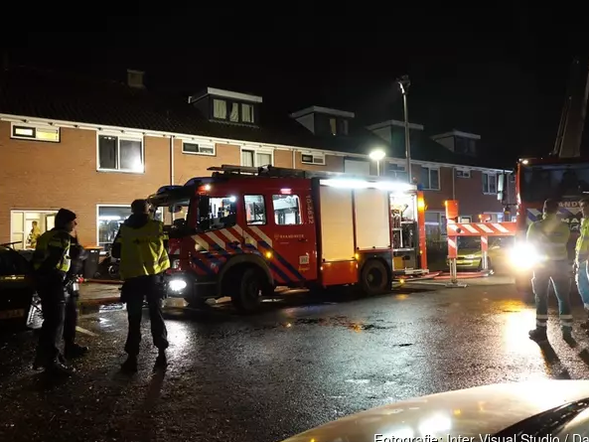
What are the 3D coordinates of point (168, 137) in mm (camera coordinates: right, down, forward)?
(-4870, -3227, 20823)

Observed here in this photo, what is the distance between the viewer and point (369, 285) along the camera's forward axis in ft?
38.3

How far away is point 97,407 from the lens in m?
4.48

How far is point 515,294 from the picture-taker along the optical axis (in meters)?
10.7

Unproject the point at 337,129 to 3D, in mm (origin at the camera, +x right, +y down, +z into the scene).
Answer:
(2314, -4942, 28935)

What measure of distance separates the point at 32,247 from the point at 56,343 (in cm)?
1308

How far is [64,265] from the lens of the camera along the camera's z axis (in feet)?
18.9

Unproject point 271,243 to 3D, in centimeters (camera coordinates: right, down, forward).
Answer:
(-42, 42, 998)

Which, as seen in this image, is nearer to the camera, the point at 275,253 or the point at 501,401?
the point at 501,401

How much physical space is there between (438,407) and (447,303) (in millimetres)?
7907

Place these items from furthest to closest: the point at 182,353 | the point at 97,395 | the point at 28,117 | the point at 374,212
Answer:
1. the point at 28,117
2. the point at 374,212
3. the point at 182,353
4. the point at 97,395

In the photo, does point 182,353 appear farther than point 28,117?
No

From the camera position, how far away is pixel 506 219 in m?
13.8

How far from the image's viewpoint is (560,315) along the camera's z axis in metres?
6.72

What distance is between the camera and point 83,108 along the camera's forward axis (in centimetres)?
1986

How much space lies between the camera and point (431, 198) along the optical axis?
99.6ft

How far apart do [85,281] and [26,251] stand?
5.95 feet

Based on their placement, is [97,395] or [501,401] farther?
[97,395]

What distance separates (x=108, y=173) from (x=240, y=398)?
54.1 feet

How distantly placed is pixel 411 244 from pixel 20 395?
972cm

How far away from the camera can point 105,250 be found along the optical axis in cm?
1908

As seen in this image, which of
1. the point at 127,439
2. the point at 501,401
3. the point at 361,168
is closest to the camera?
the point at 501,401

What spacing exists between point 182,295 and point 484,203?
92.8ft
